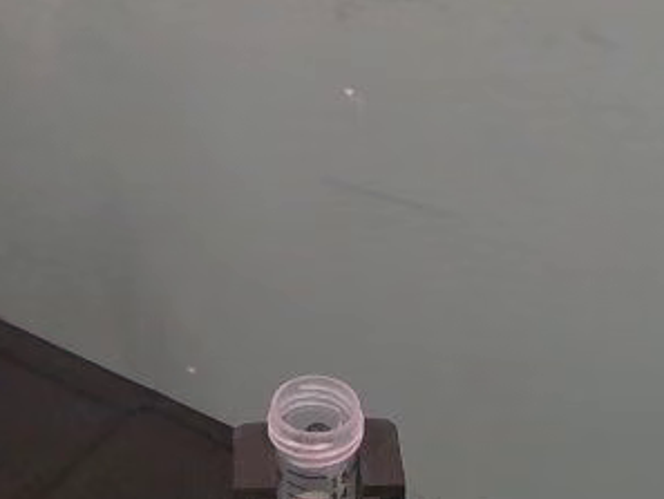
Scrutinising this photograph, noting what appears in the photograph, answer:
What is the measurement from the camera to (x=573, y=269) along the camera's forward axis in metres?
0.722

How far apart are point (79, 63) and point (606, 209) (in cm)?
50.6

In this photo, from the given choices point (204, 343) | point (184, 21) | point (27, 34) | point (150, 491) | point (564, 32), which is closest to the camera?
point (150, 491)

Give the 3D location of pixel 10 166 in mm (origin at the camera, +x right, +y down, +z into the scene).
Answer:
(-350, -89, 935)

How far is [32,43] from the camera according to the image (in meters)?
0.852

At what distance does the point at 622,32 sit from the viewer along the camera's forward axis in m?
0.629

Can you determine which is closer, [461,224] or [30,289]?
[461,224]

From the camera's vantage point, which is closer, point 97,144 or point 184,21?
point 184,21

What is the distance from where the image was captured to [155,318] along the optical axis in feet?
3.089

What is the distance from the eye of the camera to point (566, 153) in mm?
684

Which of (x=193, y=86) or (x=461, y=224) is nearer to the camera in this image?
(x=461, y=224)

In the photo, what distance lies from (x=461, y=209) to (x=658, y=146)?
0.164 metres

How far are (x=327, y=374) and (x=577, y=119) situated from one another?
355 mm

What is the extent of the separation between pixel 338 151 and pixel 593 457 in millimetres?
340

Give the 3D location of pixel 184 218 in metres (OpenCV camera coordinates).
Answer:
(-0.146, -0.032, 0.868)

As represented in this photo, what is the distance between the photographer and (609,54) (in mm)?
639

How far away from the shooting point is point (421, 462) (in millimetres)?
874

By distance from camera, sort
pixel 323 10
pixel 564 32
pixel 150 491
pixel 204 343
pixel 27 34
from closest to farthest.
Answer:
pixel 150 491 → pixel 564 32 → pixel 323 10 → pixel 27 34 → pixel 204 343

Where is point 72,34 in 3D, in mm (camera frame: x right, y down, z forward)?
(-254, -209, 830)

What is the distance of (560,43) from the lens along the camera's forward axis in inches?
25.65

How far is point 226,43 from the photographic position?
76.8cm

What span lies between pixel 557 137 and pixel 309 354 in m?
0.332

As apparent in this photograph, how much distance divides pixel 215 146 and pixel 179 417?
1.316 feet
